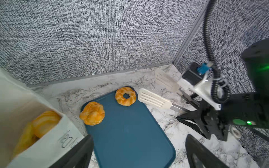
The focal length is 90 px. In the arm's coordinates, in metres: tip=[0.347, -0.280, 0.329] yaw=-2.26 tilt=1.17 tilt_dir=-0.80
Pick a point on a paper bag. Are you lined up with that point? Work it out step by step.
Paper bag: pixel (43, 145)
Going straight down, the gripper lands at: (116, 161)
Error right in the picture ≈ -0.117 m
Error up in the picture ≈ 0.003 m
Picture right, in the arm's axes = (cos(yaw), sin(yaw)) = (cos(-2.26), sin(-2.26)) = (-0.636, -0.772)
Picture up, in the arm's axes = (-sin(yaw), cos(yaw)) = (0.772, -0.636)
Move = error right × picture right + error up × picture up = -0.117 × (-0.636, -0.772) + 0.003 × (0.772, -0.636) = (0.077, 0.088) m
Goal = tip + move = (0.347, -0.280) + (0.077, 0.088) = (0.424, -0.192) m
Length of the move = √(0.077² + 0.088²) = 0.117 m
Lined up (within 0.02 m)? 0.117 ≥ 0.02, so no
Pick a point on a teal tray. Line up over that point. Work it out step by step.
Teal tray: pixel (130, 138)
Going straight down, the gripper lands at: (116, 161)
Error right in the picture ≈ 0.049 m
Error up in the picture ≈ 0.070 m
Picture right, in the arm's axes = (cos(yaw), sin(yaw)) = (cos(-2.26), sin(-2.26)) = (-0.636, -0.772)
Picture up, in the arm's axes = (-sin(yaw), cos(yaw)) = (0.772, -0.636)
Move = error right × picture right + error up × picture up = 0.049 × (-0.636, -0.772) + 0.070 × (0.772, -0.636) = (0.023, -0.082) m
Goal = tip + move = (0.347, -0.280) + (0.023, -0.082) = (0.370, -0.362) m
Length of the move = √(0.023² + (-0.082)²) = 0.085 m
Already lined up (within 0.02 m)? 0.085 ≥ 0.02, so no
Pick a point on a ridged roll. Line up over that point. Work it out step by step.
Ridged roll: pixel (92, 113)
Going straight down, the gripper lands at: (116, 161)
Error right in the picture ≈ -0.111 m
Error up in the picture ≈ 0.133 m
Picture right, in the arm's axes = (cos(yaw), sin(yaw)) = (cos(-2.26), sin(-2.26)) = (-0.636, -0.772)
Picture up, in the arm's axes = (-sin(yaw), cos(yaw)) = (0.772, -0.636)
Move = error right × picture right + error up × picture up = -0.111 × (-0.636, -0.772) + 0.133 × (0.772, -0.636) = (0.173, 0.001) m
Goal = tip + move = (0.347, -0.280) + (0.173, 0.001) = (0.520, -0.279) m
Length of the move = √(0.173² + 0.001²) = 0.173 m
Already lined up (within 0.02 m)? 0.173 ≥ 0.02, so no
